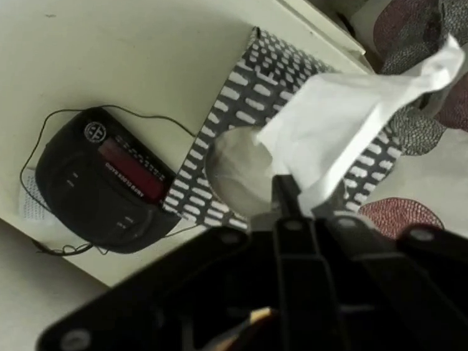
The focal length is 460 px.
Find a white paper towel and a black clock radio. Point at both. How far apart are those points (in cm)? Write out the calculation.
White paper towel: pixel (338, 112), depth: about 15.1 cm
Black clock radio: pixel (102, 177), depth: about 40.5 cm
Offset in the image plane: about 14.5 cm
Depth offset = 40.5 - 15.1 = 25.4 cm
Distance = sqrt(offset in the image plane^2 + depth offset^2) = sqrt(14.5^2 + 25.4^2) = 29.2 cm
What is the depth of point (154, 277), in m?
0.10
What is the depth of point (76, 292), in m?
0.54
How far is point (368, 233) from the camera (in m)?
0.12
